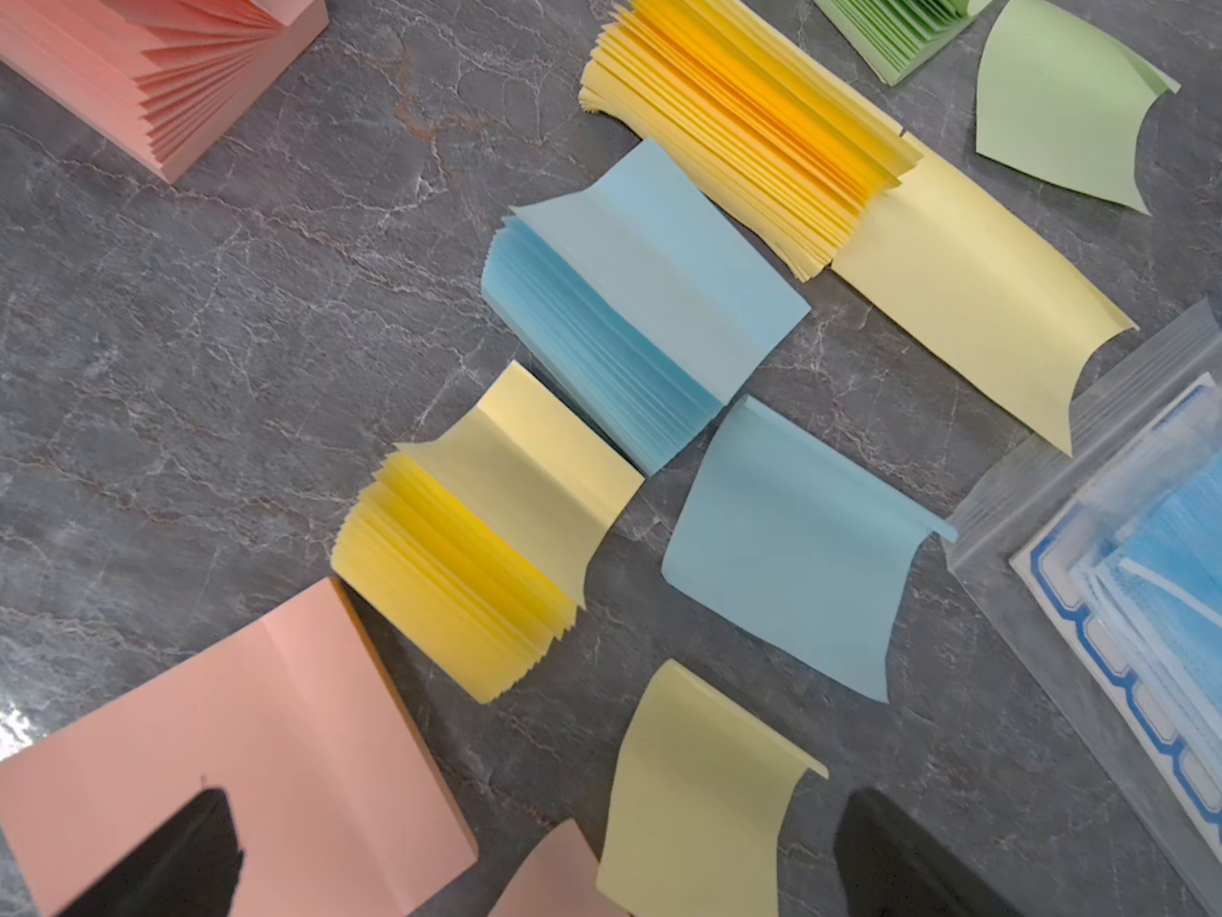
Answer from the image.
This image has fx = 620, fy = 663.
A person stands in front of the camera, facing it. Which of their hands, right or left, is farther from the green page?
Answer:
right
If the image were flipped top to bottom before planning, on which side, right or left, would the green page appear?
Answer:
right
